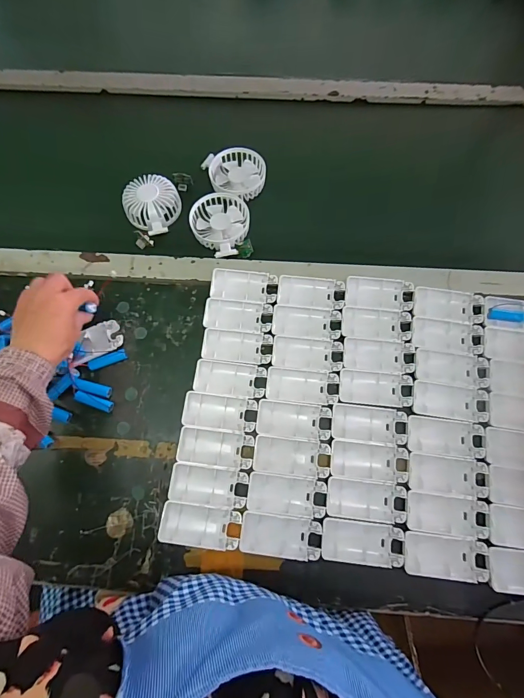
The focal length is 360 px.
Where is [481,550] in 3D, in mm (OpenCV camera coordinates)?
(252, 232, 410)

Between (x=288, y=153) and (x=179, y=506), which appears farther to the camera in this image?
(x=288, y=153)

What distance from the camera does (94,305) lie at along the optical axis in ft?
1.539

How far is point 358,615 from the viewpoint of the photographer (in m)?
0.403

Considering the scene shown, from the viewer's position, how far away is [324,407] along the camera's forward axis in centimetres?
46.0

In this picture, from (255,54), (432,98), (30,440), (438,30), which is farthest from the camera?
(255,54)

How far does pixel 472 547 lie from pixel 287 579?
0.722 ft

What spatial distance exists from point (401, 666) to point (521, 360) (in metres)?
0.384

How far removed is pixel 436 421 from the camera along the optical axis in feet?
1.488

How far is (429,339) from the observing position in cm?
48.2

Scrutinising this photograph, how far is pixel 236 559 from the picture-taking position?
0.424 m

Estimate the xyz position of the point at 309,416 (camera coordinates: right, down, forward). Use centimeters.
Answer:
(6.2, 8.9, 46.8)

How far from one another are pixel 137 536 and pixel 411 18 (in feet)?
3.996

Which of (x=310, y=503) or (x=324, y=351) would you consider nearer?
(x=310, y=503)

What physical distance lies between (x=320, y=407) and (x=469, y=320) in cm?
24.1

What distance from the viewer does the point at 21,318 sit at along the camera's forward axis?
41.0 centimetres

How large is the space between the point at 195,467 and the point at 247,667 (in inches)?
10.03

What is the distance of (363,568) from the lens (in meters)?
0.411

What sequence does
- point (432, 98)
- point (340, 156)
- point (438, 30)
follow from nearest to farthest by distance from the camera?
point (432, 98) → point (340, 156) → point (438, 30)

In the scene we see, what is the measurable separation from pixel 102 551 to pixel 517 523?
496 millimetres

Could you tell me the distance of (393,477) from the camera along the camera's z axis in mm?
439

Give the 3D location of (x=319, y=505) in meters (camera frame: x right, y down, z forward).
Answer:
(0.070, 0.191, 0.434)

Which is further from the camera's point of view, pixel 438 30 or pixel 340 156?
pixel 438 30
